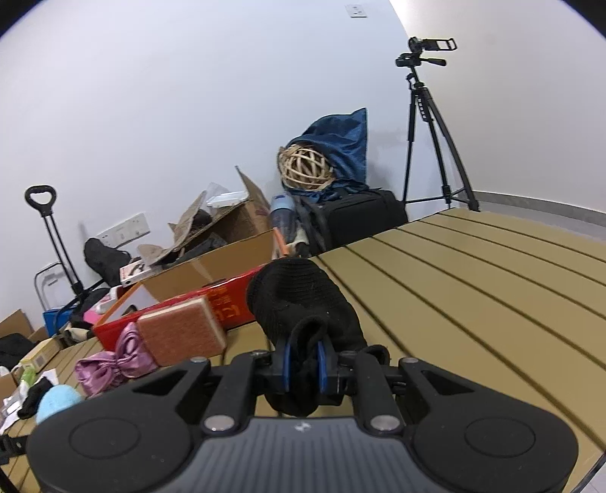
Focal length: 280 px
Input: Does the spot at <405, 473> sit beyond the 20 millimetres mark from the camera? Write 1 for yes and 0 for no.
Output: 1
Input: How much more distant from the viewpoint is the red cardboard box near <224, 307> than the slatted table near <473, 288>? Tell me briefly.
Output: 81 millimetres behind.
Input: Is the spot at <357, 58> at a shallower depth than the black knit sock near <299, 299>? Write 1 for yes and 0 for no.
Output: 0
